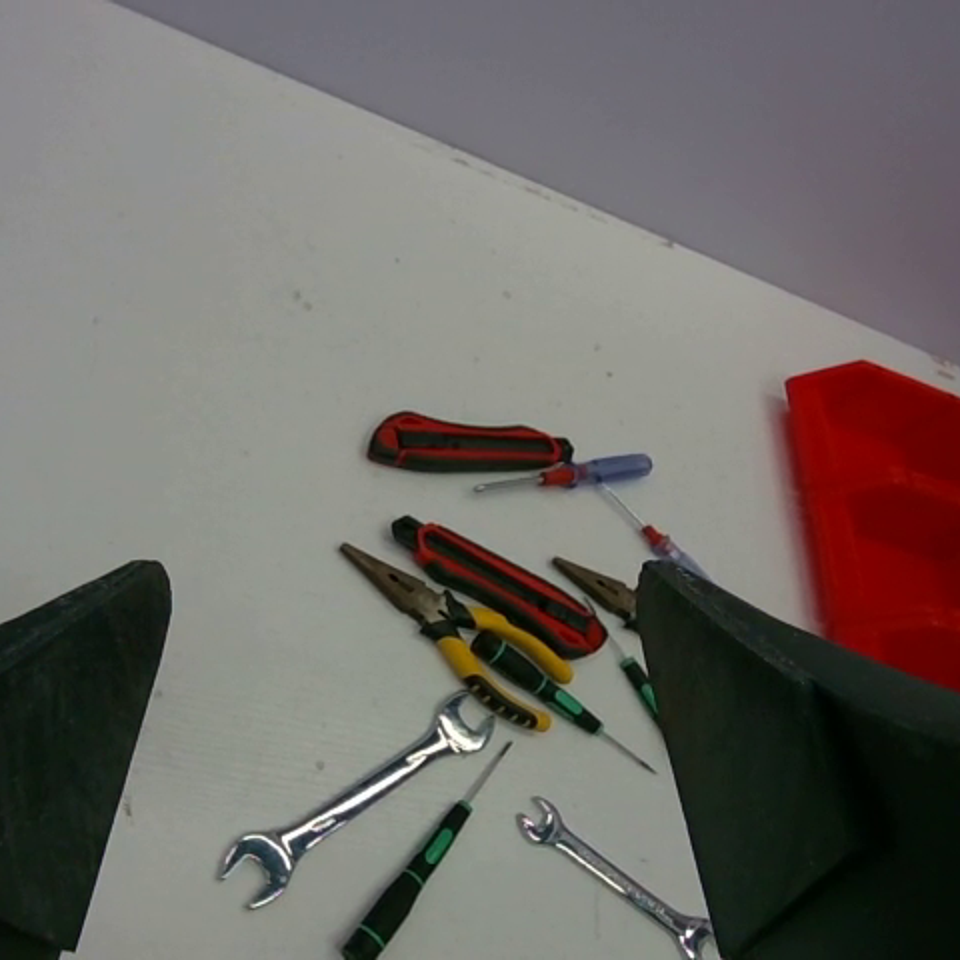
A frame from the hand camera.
What forward advance puts the fingertips level with the large silver wrench at 277,849?
A. 3.4 cm
B. 2.3 cm
Answer:
B.
Where does the large silver wrench at 277,849 sit, left or right, with respect to the gripper?
A. left
B. right
Answer:
A.
Is the gripper to the left of the green-black screwdriver at 393,909 in the image?
A. No
B. Yes
Answer:
A.
